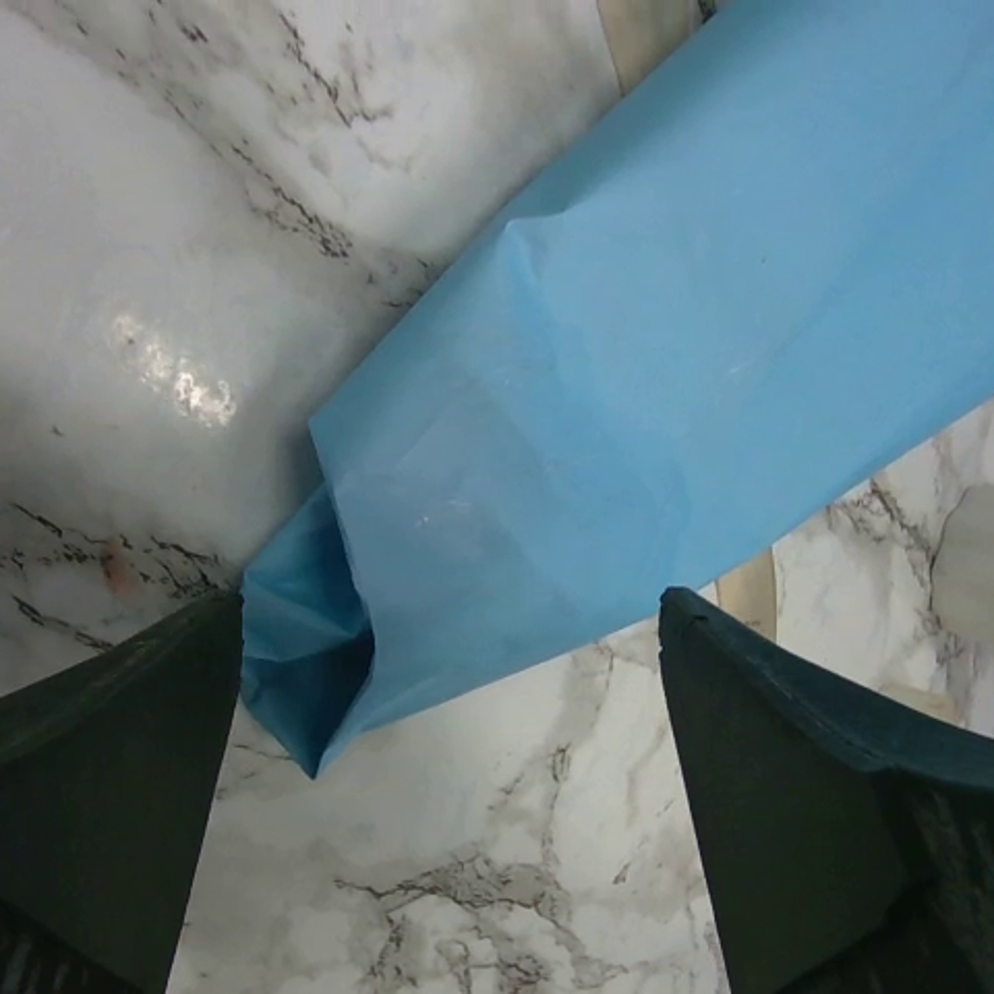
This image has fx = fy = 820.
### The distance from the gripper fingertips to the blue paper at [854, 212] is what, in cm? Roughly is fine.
15cm

